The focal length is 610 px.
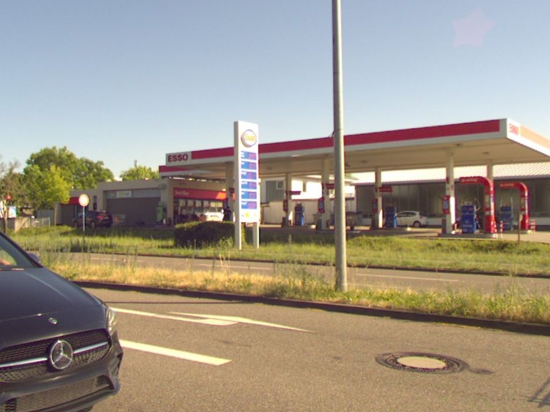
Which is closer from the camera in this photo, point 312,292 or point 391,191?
point 312,292

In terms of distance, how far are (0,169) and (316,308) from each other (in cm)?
4058

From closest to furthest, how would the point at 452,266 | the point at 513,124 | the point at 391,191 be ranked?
1. the point at 452,266
2. the point at 513,124
3. the point at 391,191

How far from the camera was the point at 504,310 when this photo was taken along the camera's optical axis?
28.0 feet

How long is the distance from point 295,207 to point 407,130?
1233 inches

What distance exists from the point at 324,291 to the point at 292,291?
1.61 ft

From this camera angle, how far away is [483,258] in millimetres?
25386

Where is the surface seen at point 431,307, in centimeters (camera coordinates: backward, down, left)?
(-891, 135, -210)

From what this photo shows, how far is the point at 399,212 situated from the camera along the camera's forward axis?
48.6 meters

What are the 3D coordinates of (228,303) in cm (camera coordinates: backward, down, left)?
(-1014, 156, 78)

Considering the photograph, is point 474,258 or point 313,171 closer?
point 474,258

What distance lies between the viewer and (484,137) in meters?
33.6

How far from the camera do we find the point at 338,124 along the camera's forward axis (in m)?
10.1

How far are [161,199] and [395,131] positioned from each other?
81.0ft

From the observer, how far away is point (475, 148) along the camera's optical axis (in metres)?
37.3

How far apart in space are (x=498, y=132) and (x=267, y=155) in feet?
44.8

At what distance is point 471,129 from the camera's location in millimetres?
33991

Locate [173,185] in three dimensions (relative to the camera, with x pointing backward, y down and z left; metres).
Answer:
(-54.35, -1.77, 9.13)

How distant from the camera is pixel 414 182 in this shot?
195ft

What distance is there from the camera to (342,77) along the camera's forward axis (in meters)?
10.2

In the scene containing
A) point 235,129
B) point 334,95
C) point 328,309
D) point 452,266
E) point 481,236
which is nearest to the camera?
point 328,309

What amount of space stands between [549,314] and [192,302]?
5121 millimetres

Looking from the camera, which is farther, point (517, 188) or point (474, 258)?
point (517, 188)
